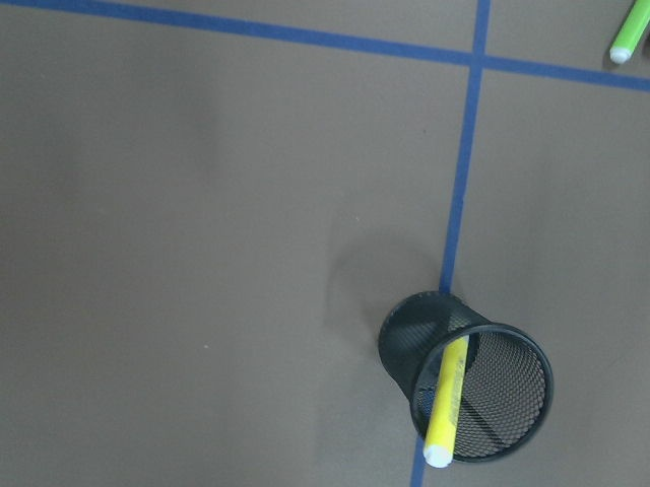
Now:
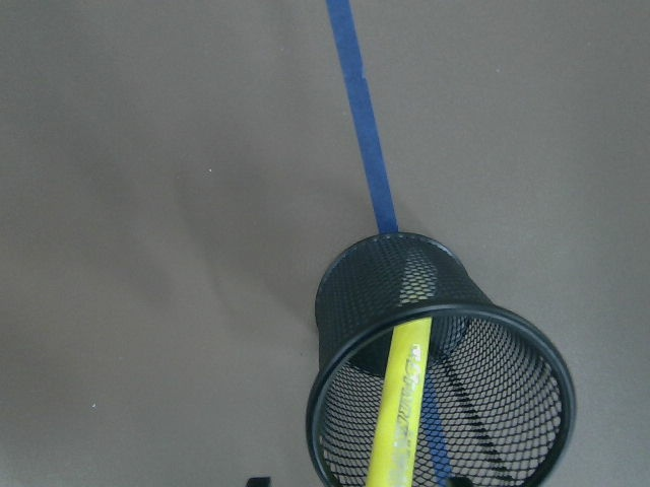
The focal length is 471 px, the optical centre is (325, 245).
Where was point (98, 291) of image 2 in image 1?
[251, 268]
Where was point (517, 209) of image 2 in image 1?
[519, 304]
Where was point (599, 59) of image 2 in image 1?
[585, 235]
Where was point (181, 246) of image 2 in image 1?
[318, 257]
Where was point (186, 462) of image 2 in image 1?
[250, 410]
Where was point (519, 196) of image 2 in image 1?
[522, 296]
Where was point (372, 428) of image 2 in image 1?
[411, 407]
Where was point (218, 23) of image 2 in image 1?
[397, 141]
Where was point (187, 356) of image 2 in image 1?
[287, 332]
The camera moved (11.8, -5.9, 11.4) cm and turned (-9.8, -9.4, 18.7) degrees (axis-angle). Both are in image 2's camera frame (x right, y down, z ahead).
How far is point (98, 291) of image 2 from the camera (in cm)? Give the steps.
Same point in image 1: (251, 268)
Lens distortion: small
Corrected for the turn = (251, 268) rotated by (9.8, 9.4, -18.7) degrees = (326, 199)
Shift in x = 326 - 98 = 228 px
Pixels from centre = 326 - 325 = 1 px
Depth = (focal length · move right - pixels from centre · move ahead) / shift = (471 · 11.8 - 1 · 11.4) / 228 = (5557.8 - 11.4) / 228 = 5546.4 / 228 = 24.3 cm
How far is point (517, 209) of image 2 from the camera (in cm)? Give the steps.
Same point in image 1: (519, 304)
Lens distortion: small
Corrected for the turn = (519, 304) rotated by (9.8, 9.4, -18.7) degrees = (613, 141)
Shift in x = 613 - 517 = 96 px
Pixels from centre = 613 - 325 = 288 px
Depth = (focal length · move right - pixels from centre · move ahead) / shift = (471 · 11.8 - 288 · 11.4) / 96 = (5557.8 - 3283.2) / 96 = 2274.6 / 96 = 23.7 cm
